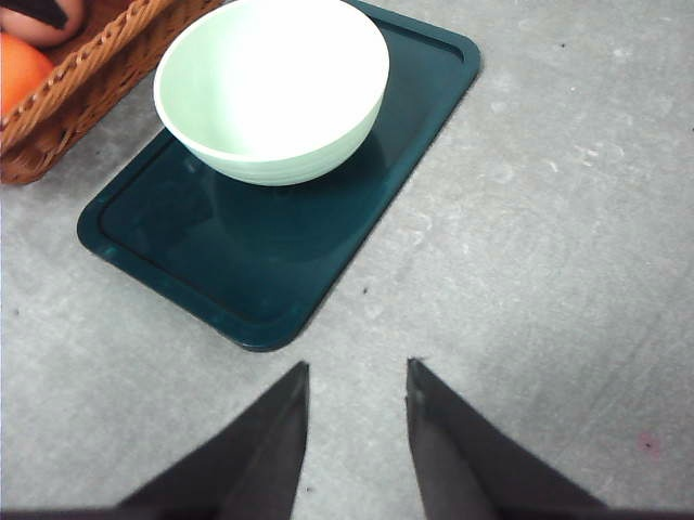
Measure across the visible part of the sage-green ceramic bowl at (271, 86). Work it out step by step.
True size ≈ 12.7 cm
Edges: (154, 92), (383, 92)
Apparent size = 383 − 154 = 229 px
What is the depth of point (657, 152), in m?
0.310
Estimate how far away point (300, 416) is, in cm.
10.6
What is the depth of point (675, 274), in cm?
27.2
